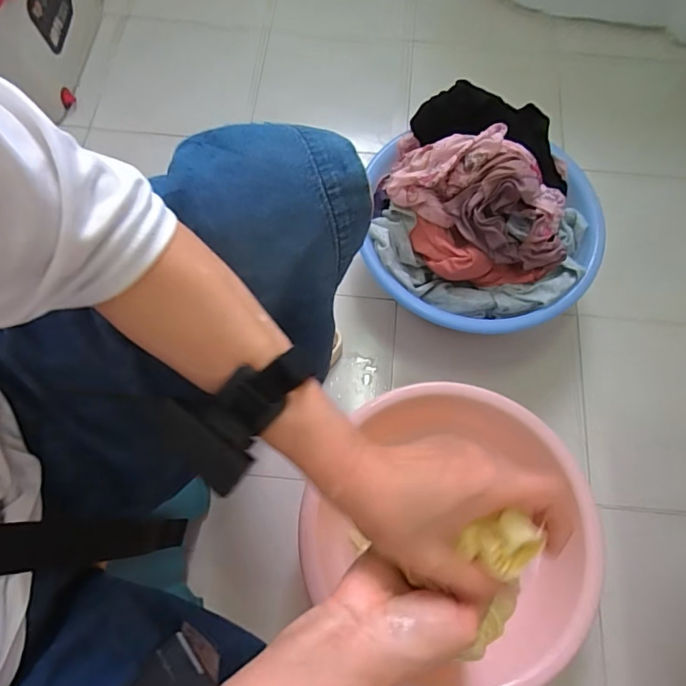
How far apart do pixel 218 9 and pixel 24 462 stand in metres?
1.065

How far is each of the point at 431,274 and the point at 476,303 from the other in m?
0.084

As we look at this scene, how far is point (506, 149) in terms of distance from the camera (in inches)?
23.53

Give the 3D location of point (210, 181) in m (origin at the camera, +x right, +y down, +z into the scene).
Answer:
(-0.086, -0.105, 0.311)

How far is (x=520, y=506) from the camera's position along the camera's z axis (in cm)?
25.8

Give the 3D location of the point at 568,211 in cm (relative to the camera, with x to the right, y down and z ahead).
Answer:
(33.3, -19.4, 69.1)

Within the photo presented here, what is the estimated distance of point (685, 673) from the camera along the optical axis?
63.4 cm

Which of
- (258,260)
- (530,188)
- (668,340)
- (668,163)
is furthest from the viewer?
(668,163)

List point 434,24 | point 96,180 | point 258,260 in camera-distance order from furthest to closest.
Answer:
1. point 434,24
2. point 258,260
3. point 96,180

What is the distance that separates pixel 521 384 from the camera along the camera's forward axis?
2.438ft

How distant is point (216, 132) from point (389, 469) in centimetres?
24.8

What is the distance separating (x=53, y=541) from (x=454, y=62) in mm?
1040

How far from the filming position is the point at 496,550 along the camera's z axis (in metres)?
0.265

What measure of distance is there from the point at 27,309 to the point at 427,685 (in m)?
0.526

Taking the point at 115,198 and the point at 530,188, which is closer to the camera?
the point at 115,198

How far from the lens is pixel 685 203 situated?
772 millimetres

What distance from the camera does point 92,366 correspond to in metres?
0.334

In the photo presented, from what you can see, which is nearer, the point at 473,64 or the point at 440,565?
the point at 440,565

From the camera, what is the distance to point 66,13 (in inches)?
33.46

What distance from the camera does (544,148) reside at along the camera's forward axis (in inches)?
27.87

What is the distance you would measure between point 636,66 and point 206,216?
1.032 m

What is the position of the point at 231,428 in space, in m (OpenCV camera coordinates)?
(-0.066, 0.051, 0.288)

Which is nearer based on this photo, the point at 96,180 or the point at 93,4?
the point at 96,180
